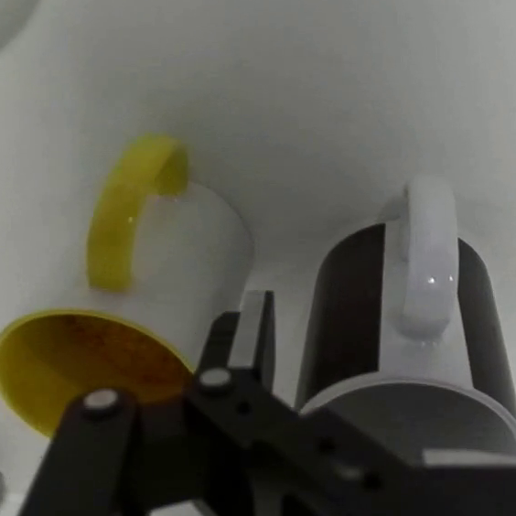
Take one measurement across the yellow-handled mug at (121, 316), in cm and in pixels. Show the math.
Physical span ~ 12.1 cm
Edges: (42, 432), (209, 189)
Span in the image = sqrt((209 - 42)**2 + (432 - 189)**2) = 295 px
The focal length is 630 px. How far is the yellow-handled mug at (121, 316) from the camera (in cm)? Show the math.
Depth = focal length * physical span / span in the image = 630 * 12.1 / 295 = 25.8 cm
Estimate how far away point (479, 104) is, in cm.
25.3
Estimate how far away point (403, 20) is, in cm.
23.7
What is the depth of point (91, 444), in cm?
9.7
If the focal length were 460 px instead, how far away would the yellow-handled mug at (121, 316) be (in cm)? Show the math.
Depth = focal length * physical span / span in the image = 460 * 12.1 / 295 = 18.9 cm
